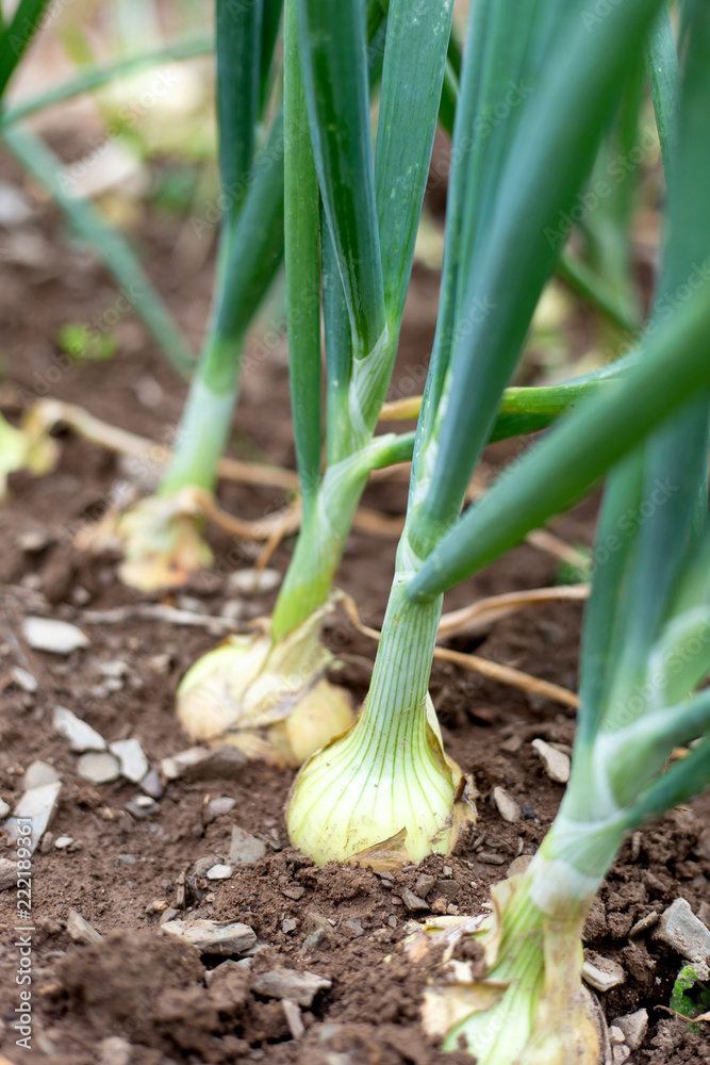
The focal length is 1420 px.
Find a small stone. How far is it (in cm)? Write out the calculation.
Position in the image: (214, 935)
Edges: (163, 927), (256, 943)
Apparent span = √((256 - 163)² + (943 - 927)²) = 94 px
Physical span ≈ 3.0 cm
Distance from the camera = focal length × physical span / apparent span = 1420 × 3.0 / 94 = 45.3 cm
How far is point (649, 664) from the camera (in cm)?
38.1
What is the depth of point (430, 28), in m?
0.440
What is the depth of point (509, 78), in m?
0.386
